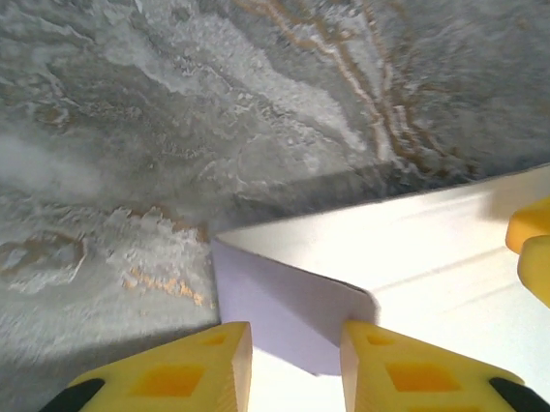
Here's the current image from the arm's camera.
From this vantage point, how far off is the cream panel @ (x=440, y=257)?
156 millimeters
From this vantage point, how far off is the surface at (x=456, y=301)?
165 millimeters
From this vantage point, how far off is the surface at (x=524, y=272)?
118 millimeters
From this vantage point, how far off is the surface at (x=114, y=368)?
69 millimeters
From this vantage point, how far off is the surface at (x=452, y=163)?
152 millimeters
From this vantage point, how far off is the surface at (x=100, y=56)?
102 millimeters
